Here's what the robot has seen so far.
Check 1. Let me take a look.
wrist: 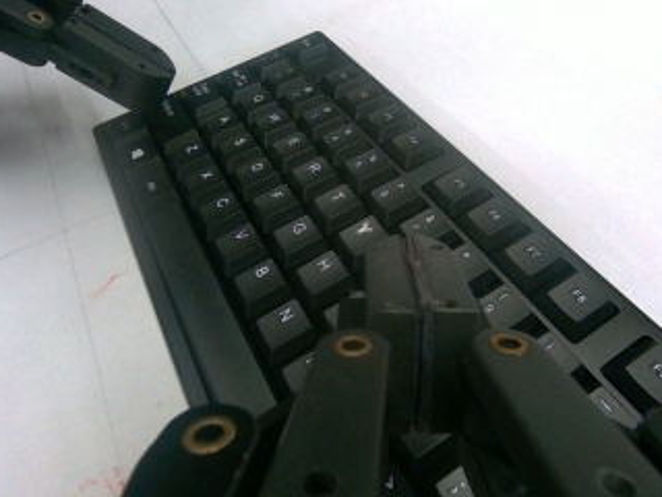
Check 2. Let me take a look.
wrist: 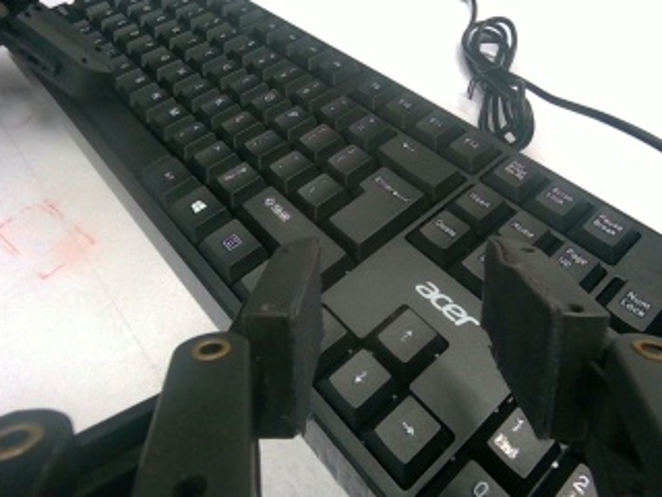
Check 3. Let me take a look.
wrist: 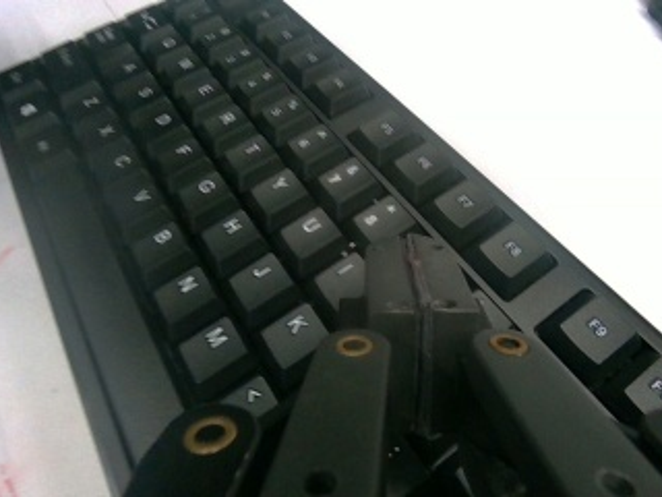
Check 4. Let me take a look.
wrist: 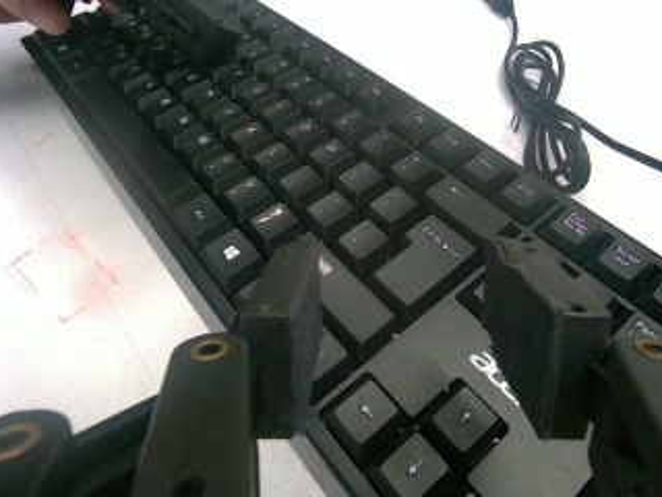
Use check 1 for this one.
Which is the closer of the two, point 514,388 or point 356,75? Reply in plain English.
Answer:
Point 514,388 is closer to the camera.
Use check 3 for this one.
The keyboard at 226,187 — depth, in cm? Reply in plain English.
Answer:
About 14.3 centimetres.
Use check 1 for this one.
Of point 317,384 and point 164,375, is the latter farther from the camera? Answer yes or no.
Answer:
yes
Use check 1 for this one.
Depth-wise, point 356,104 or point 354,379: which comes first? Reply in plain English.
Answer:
Going with point 354,379.
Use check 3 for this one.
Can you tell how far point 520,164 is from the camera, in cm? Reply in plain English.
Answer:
Around 15.9 centimetres.
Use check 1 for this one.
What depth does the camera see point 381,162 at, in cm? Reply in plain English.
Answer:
I'd estimate 17.3 centimetres.
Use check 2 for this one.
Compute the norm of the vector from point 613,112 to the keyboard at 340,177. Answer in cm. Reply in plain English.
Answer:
Straight line: 15.5 centimetres.
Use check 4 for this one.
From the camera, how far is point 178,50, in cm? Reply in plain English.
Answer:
That's 24.8 centimetres.
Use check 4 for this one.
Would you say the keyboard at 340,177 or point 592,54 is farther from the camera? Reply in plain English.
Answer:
Point 592,54 is deeper.
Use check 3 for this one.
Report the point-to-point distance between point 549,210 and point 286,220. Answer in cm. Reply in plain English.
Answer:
They're about 8.8 centimetres apart.
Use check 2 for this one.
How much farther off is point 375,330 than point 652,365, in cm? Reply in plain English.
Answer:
Looks like 7.8 centimetres.
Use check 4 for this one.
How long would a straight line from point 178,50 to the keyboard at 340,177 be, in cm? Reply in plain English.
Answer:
Roughly 13.8 centimetres in a straight line.
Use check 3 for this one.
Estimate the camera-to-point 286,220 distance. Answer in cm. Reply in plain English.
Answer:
I'd say 13.6 centimetres.
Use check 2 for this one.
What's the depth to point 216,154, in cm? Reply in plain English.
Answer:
The depth is 19.0 centimetres.
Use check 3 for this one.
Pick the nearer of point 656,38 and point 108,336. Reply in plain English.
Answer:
Looks like point 108,336.
